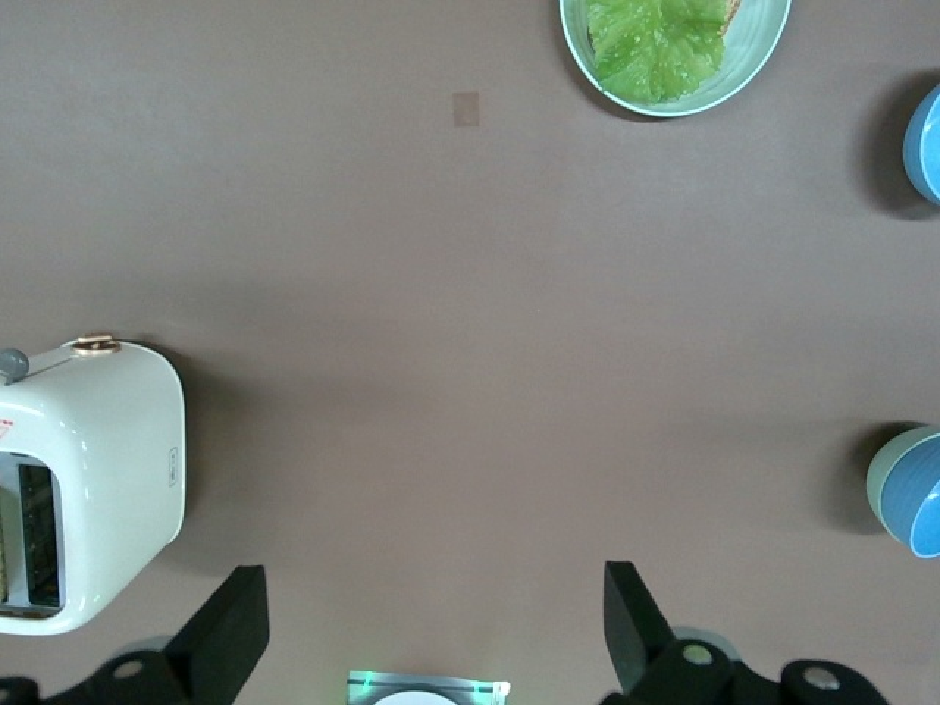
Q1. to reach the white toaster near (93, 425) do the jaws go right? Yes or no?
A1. no

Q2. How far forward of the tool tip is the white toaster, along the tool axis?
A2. approx. 28.4 cm

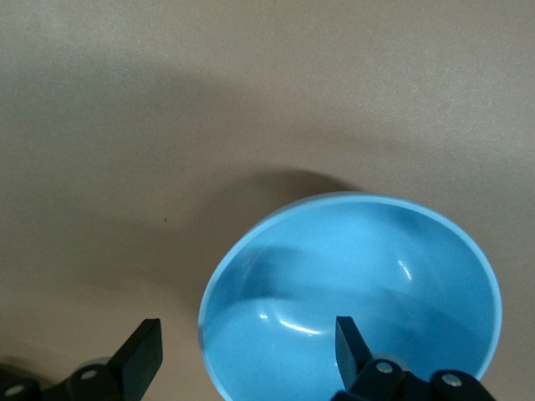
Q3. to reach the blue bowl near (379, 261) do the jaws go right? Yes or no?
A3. yes

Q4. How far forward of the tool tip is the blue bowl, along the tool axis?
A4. approx. 2.2 cm

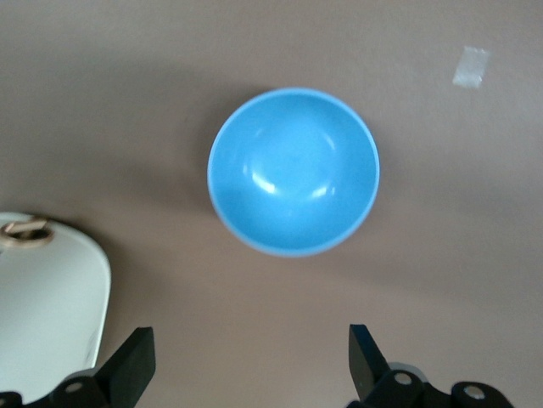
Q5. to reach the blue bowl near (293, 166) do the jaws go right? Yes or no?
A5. yes

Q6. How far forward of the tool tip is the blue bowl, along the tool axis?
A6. approx. 14.9 cm

